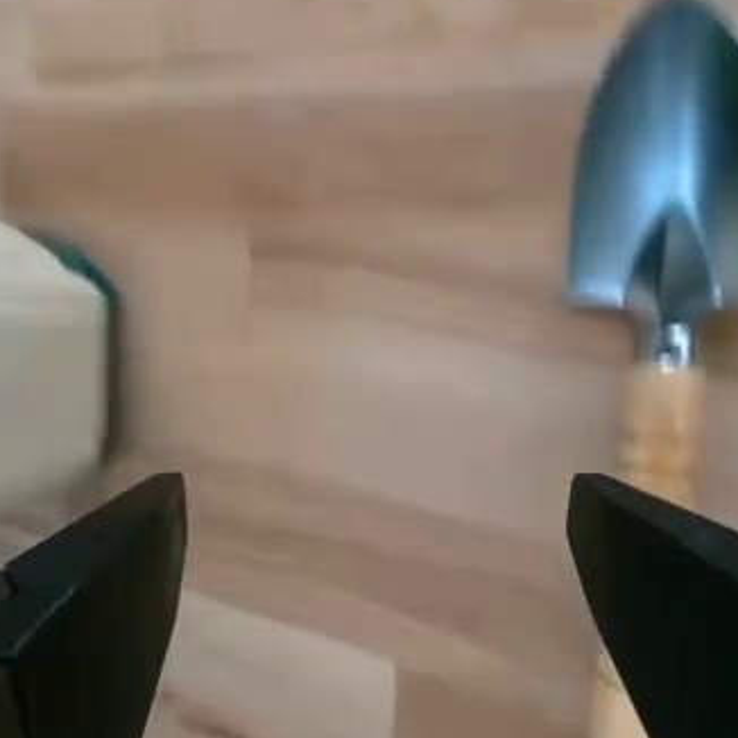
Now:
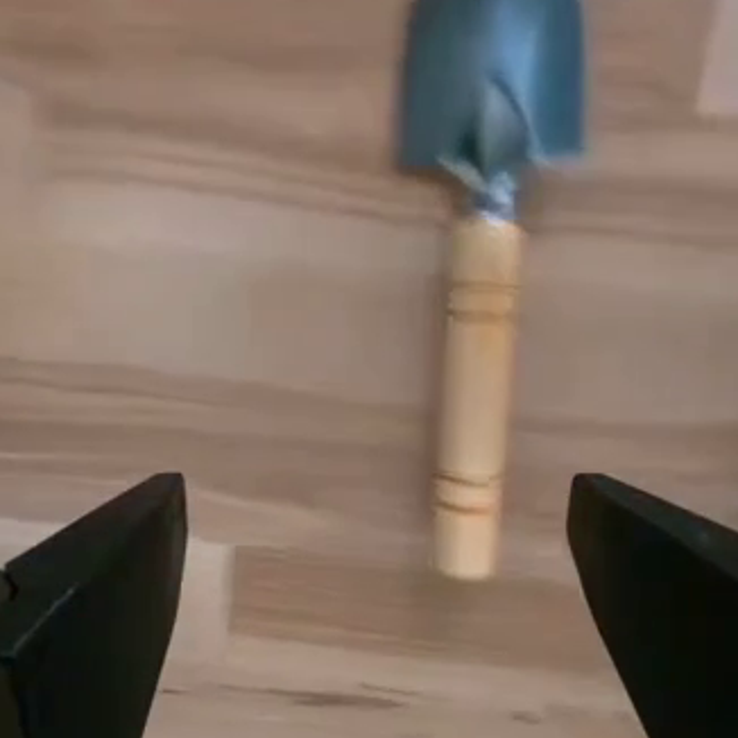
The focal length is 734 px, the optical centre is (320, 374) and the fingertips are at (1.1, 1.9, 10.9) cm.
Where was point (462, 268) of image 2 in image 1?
[636, 415]
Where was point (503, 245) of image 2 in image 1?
[673, 393]
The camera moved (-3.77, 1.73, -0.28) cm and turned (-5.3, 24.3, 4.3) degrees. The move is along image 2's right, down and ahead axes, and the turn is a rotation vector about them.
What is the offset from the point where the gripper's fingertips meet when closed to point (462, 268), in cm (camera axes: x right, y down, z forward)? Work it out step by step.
In image 1: (636, 415)
Lens distortion: small
Without the rotation = (636, 415) rotated by (5.3, -24.3, -4.3) degrees = (307, 335)
Shift in x = 307 - 462 = -155 px
Pixels from centre = 307 - 320 = -13 px
Depth = (focal length × move right - pixels from centre × move ahead) / shift = (734 × (-3.77) - (-13) × (-0.28)) / (-155) = (-2767.18 - 3.64) / (-155) = -2770.82 / (-155) = 17.9 cm
Right of the camera = (x - centre x) × depth / focal length = (462 - 320) × 17.9 / 734 = 3.5 cm
Down from the camera = (y - centre y) × depth / focal length = (268 - 374) × 17.9 / 734 = -2.6 cm
Offset = (right, down, depth) - fingertips = (3.5, -2.6, 17.9) - (1.1, 1.9, 10.9) = (2.4, -4.5, 7.0) cm
Between the fingers? no
